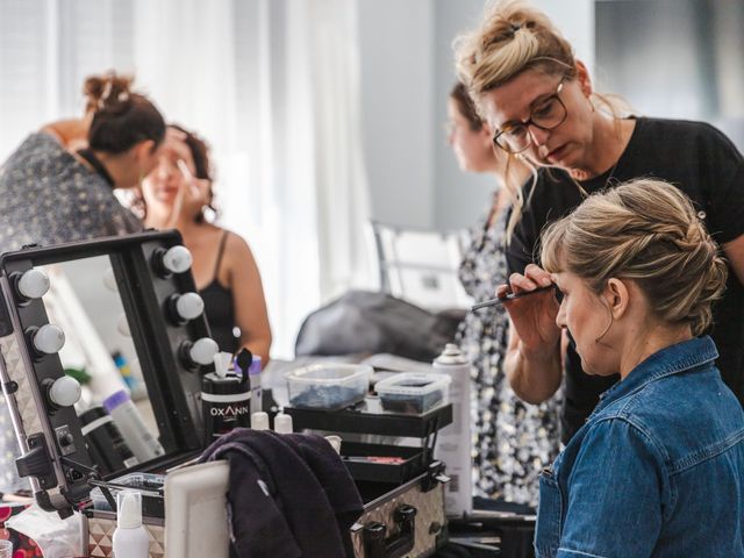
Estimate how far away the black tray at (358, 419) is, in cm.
258.9
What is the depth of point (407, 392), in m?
2.607
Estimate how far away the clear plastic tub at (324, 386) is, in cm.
263.3
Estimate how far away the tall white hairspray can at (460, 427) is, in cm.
272.3
